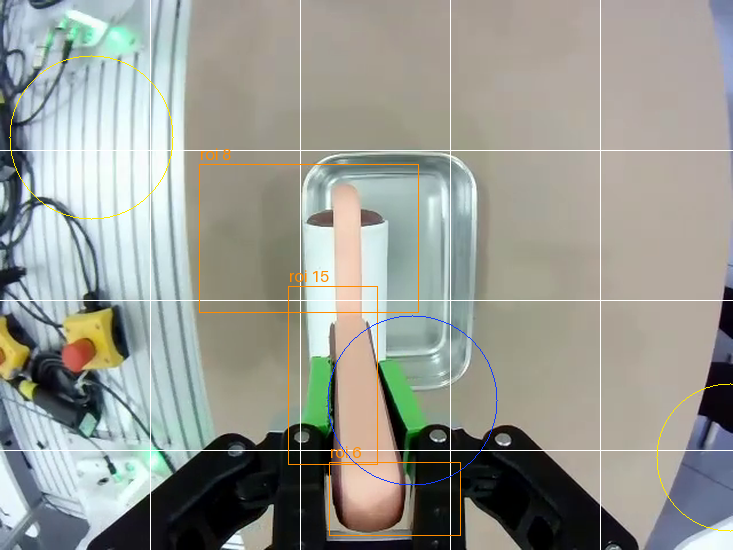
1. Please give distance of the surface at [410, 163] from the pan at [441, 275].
4.0 in
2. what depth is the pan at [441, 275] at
14.1 in
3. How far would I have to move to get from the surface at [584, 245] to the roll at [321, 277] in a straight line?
10.9 in
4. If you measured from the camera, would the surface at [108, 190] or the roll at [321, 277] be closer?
The roll at [321, 277]
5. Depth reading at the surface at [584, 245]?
14.1 in
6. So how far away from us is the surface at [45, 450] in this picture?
22.7 in
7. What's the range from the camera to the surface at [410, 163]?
12.6 in
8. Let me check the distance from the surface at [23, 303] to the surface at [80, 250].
6.9 in
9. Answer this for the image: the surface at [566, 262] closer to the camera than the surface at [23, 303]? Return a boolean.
True
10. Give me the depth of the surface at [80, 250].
19.7 in
